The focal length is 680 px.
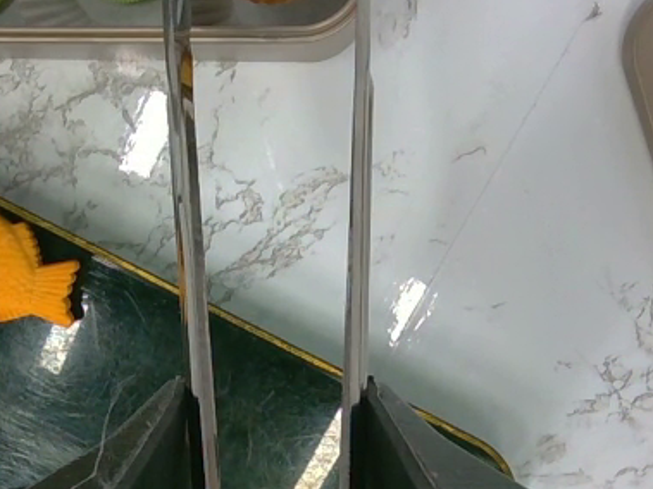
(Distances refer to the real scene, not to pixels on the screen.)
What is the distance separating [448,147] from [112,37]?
130 millimetres

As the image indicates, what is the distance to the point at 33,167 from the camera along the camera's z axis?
0.27 metres

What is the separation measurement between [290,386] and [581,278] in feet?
0.41

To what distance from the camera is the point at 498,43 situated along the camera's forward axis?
26.3cm

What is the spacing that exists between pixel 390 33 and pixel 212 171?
0.282 feet

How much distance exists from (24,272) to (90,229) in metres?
0.03

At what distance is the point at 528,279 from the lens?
27.6cm

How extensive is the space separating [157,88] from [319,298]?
0.347 feet

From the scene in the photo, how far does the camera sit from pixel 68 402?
0.28 meters

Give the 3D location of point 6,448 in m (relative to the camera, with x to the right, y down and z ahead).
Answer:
(-0.143, 0.091, 0.285)

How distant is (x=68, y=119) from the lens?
0.27m

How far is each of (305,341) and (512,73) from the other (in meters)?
0.13

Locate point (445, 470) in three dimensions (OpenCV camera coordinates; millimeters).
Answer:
(16, 31, 92)

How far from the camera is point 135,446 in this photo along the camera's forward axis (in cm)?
9.9

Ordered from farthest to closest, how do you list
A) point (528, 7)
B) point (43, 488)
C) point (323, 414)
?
point (323, 414) > point (528, 7) > point (43, 488)

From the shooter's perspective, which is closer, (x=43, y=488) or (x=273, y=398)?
(x=43, y=488)

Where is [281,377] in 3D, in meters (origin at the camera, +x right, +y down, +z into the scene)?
(-0.019, 0.056, 0.280)

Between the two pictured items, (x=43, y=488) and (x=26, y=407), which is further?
(x=26, y=407)

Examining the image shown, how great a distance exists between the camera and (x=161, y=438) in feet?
0.34

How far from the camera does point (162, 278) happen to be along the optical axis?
0.28m

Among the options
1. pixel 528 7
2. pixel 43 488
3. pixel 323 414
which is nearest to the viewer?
pixel 43 488

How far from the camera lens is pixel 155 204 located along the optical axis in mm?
274

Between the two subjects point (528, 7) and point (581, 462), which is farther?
point (581, 462)
